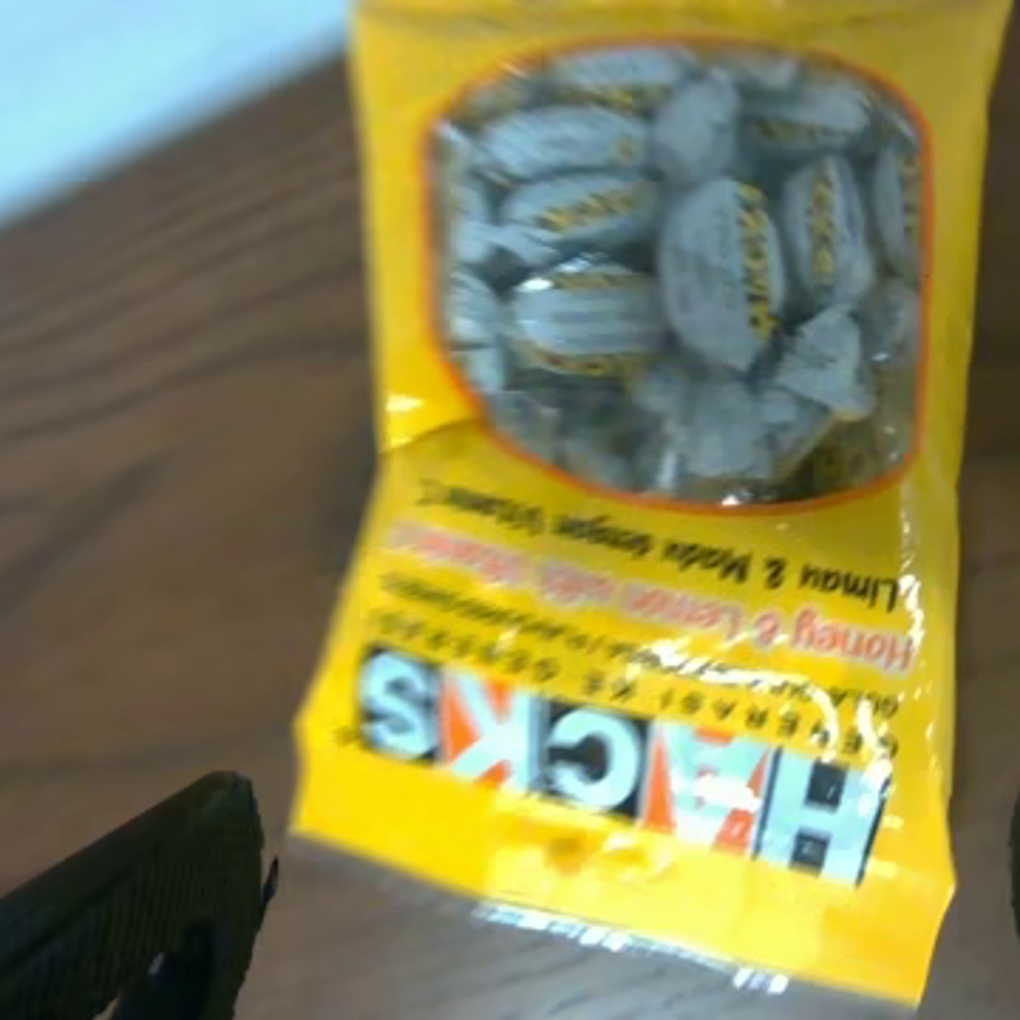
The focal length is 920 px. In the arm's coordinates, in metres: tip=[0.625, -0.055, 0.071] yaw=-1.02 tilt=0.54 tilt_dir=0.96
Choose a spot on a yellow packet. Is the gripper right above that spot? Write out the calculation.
Yellow packet: at (627, 718)
Where the gripper would land: (698, 749)
Offset right in the picture: about -0.011 m
Offset up in the picture: about 0.005 m
Picture right, in the arm's axes = (cos(yaw), sin(yaw)) = (cos(-1.02), sin(-1.02)) = (0.523, -0.852)
Picture up, in the arm's axes = (-sin(yaw), cos(yaw)) = (0.852, 0.523)
Move = offset right * picture right + offset up * picture up = -0.011 * (0.523, -0.852) + 0.005 * (0.852, 0.523) = (-0.001, 0.012) m
Target = tip + move = (0.625, -0.055) + (-0.001, 0.012) = (0.624, -0.043) m
Distance to move = sqrt((-0.001)^2 + 0.012^2) = 0.012 m
Lined up (within 0.02 m)? 0.012 < 0.02, so yes
